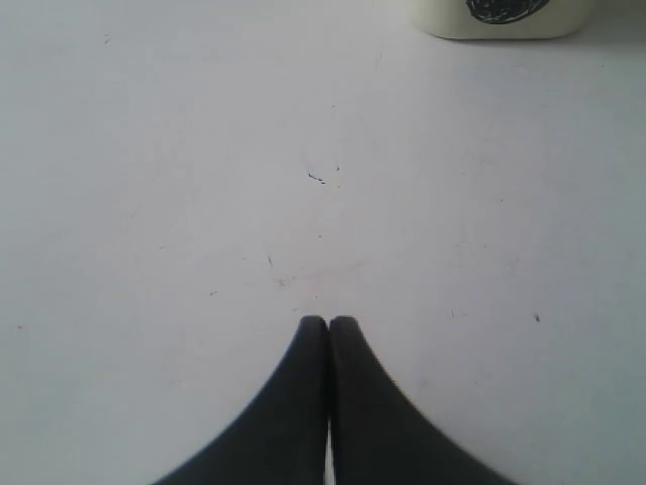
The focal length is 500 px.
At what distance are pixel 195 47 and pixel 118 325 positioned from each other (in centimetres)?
29.5

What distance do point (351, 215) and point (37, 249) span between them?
0.192 m

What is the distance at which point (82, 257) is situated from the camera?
0.297 meters

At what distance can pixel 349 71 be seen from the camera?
1.426 ft

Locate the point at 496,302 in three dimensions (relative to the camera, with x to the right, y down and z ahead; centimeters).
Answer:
(9.4, 4.4, 26.9)

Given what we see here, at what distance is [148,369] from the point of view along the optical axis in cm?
24.3

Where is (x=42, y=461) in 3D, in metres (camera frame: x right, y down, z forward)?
(-0.123, 0.107, 0.222)

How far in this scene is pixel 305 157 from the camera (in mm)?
360

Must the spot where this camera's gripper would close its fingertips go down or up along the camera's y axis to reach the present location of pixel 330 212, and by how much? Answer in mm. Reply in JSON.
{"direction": "up", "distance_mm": 37}

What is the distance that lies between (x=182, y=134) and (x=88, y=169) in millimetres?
70

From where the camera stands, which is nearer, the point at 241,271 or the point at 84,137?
the point at 241,271

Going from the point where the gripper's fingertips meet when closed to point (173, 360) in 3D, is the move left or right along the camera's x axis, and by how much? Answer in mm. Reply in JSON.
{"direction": "left", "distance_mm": 74}

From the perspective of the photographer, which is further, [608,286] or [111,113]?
[111,113]

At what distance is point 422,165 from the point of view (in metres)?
0.352

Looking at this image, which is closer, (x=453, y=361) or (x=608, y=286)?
(x=453, y=361)

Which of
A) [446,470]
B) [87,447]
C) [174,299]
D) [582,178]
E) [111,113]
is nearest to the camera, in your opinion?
[446,470]

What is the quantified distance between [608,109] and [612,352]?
0.732 feet

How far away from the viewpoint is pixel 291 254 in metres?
0.296

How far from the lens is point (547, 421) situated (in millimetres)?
227

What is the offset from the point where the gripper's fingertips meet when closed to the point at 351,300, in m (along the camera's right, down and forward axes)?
(0.015, 0.012, 0.151)

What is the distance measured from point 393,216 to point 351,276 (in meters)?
0.056

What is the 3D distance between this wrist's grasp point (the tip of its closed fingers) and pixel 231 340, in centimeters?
14.4

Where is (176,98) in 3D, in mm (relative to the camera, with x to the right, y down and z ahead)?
(-120, -100, 412)

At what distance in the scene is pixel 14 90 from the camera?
1.384ft

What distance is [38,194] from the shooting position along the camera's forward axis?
13.28 inches

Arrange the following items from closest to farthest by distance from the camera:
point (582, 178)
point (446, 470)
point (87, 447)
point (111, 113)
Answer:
point (446, 470) < point (87, 447) < point (582, 178) < point (111, 113)

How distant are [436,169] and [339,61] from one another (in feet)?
0.517
